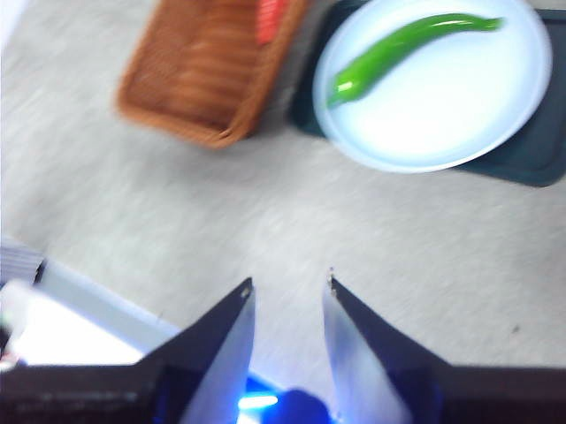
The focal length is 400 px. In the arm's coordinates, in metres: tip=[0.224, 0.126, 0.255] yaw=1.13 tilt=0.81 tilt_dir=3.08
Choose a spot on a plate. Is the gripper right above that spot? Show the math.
Plate: at (469, 106)
Going straight down, the gripper lands at: (389, 334)
Error right in the picture ≈ 0.090 m
Error up in the picture ≈ 0.195 m
Picture right, in the arm's axes = (cos(yaw), sin(yaw)) = (cos(1.13), sin(1.13)) = (0.427, 0.904)
Picture up, in the arm's axes = (-sin(yaw), cos(yaw)) = (-0.904, 0.427)
Move = error right × picture right + error up × picture up = 0.090 × (0.427, 0.904) + 0.195 × (-0.904, 0.427) = (-0.138, 0.165) m
Goal = tip + move = (0.224, 0.126) + (-0.138, 0.165) = (0.086, 0.291) m
Length of the move = √((-0.138)² + 0.165²) = 0.215 m
Lined up (within 0.02 m)? 0.215 ≥ 0.02, so no
